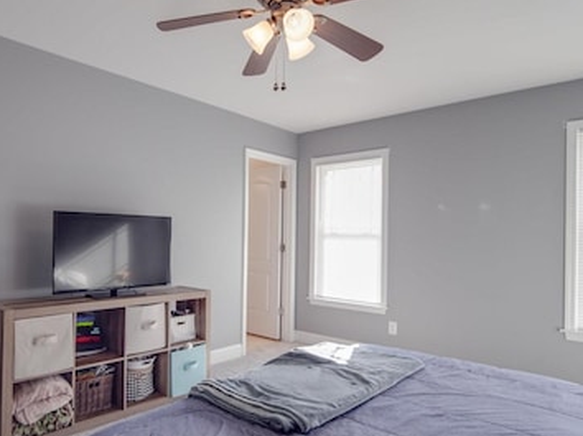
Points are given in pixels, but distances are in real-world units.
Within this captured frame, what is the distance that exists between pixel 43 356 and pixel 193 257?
5.52 ft

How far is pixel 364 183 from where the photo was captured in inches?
186

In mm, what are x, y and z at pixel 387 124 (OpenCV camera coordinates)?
(922, -938, 4537)

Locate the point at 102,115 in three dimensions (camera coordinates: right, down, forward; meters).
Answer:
(-1.47, -0.78, 3.09)

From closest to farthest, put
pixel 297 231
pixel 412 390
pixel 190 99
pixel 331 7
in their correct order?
pixel 412 390 → pixel 331 7 → pixel 190 99 → pixel 297 231

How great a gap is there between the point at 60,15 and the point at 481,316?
3.96 metres

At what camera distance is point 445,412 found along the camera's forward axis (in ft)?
5.35

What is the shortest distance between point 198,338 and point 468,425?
2281 millimetres

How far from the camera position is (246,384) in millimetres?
1652

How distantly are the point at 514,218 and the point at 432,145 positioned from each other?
0.96 m

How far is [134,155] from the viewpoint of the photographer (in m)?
3.32

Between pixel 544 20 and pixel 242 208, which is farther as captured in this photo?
pixel 242 208

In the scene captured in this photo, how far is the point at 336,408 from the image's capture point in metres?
1.51

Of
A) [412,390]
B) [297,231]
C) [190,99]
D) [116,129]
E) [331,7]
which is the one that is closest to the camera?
[412,390]

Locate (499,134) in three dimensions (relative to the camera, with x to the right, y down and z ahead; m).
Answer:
(1.71, -0.70, 3.95)

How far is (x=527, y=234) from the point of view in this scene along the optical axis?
3.78 metres

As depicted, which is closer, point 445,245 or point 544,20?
point 544,20

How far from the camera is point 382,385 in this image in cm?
181

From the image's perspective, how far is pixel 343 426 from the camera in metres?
1.44

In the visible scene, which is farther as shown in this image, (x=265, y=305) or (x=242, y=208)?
(x=265, y=305)

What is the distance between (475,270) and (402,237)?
2.31ft

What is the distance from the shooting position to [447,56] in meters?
3.13

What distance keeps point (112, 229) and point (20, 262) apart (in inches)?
25.2
